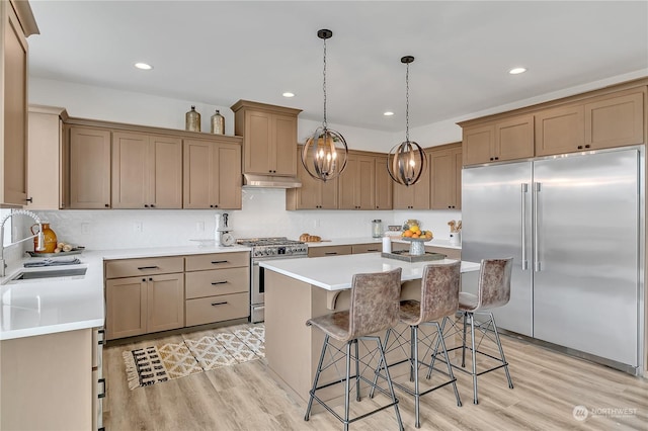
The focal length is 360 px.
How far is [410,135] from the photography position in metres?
6.00

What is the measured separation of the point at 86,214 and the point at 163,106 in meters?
1.52

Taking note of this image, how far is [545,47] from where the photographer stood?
2.96 m

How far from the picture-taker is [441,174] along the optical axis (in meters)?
5.18

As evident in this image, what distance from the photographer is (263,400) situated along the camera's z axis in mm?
2621

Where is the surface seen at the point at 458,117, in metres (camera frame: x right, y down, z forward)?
(1.93, -1.40, 5.21)

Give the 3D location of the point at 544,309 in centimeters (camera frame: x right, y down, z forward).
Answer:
(220, 93, 362)

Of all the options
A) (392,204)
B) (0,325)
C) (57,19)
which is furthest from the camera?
(392,204)

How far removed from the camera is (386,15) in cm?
251

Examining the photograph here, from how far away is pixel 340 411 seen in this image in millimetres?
2502

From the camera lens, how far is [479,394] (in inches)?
107

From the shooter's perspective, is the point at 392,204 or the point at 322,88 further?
the point at 392,204

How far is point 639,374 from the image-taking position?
3020mm

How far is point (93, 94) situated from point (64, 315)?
3312 millimetres

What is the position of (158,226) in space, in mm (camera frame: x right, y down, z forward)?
(-2010, 129, 4406)

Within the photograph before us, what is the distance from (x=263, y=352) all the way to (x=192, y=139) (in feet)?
8.38

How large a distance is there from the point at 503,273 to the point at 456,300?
0.52 metres

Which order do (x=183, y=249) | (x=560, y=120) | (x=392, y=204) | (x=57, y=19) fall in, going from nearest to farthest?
1. (x=57, y=19)
2. (x=560, y=120)
3. (x=183, y=249)
4. (x=392, y=204)

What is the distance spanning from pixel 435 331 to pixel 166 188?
322 cm

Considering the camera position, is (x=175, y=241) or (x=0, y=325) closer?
(x=0, y=325)

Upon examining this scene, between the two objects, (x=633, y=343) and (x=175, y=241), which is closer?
(x=633, y=343)

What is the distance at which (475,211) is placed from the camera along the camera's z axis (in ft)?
13.9

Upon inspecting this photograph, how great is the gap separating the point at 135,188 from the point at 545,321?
14.8 feet
